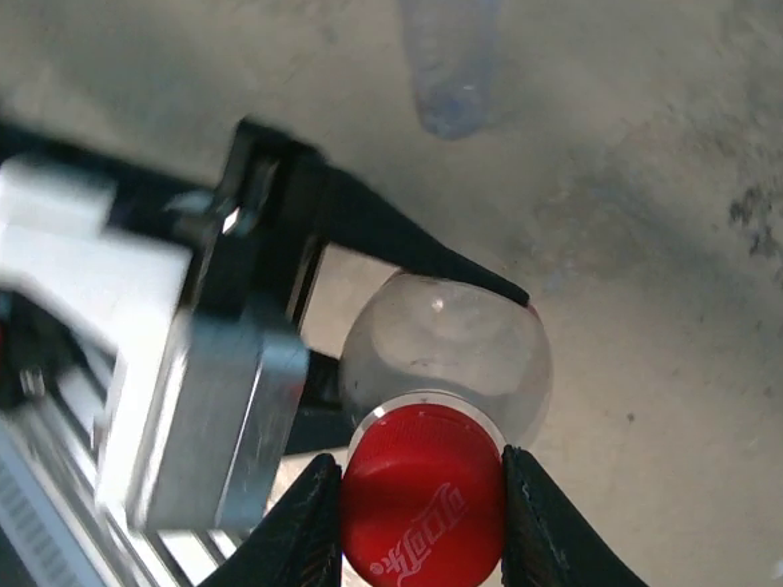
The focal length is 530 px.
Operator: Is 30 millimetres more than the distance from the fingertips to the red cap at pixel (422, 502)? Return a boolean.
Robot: true
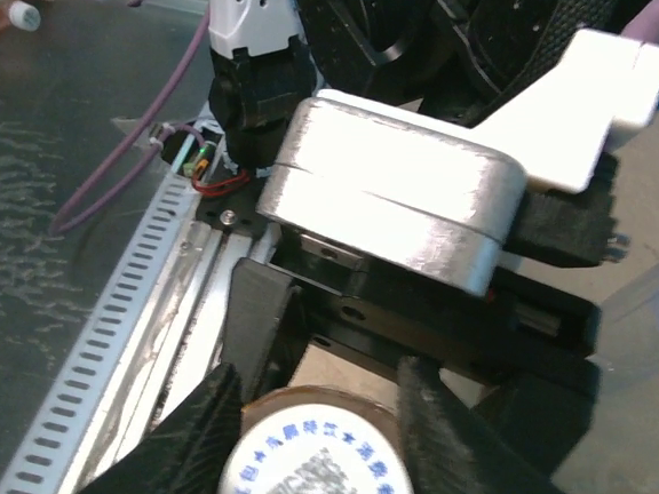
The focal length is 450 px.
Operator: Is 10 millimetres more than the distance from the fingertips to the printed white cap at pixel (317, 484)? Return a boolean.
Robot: false
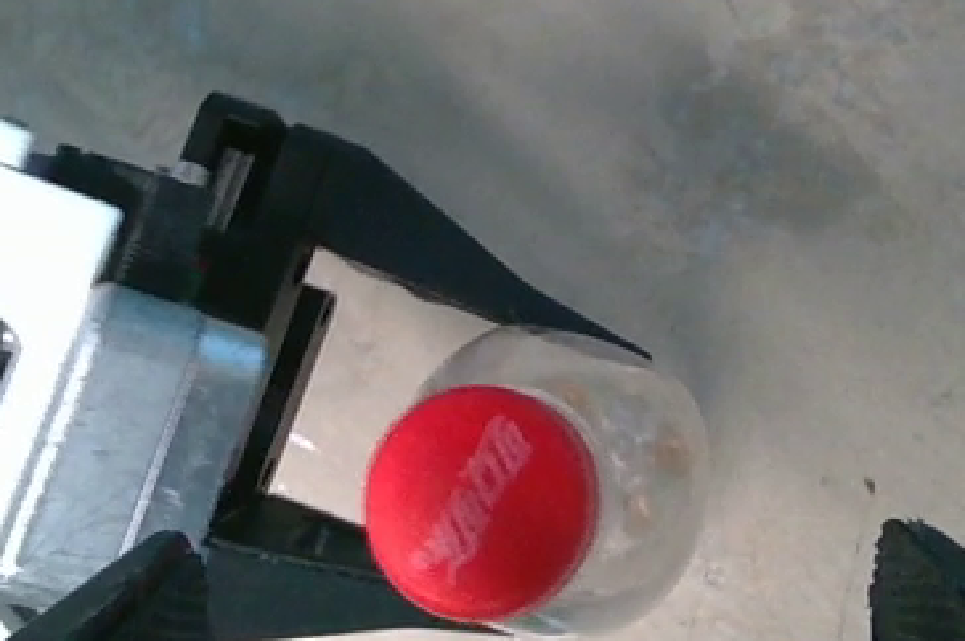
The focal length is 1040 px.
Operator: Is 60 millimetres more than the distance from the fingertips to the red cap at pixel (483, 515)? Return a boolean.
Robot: true
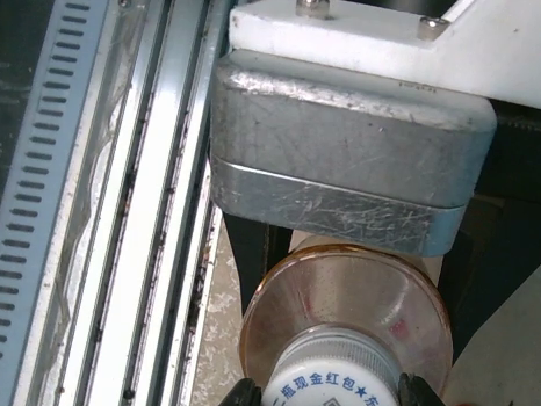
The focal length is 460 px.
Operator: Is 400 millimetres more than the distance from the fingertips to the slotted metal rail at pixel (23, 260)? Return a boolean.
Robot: true
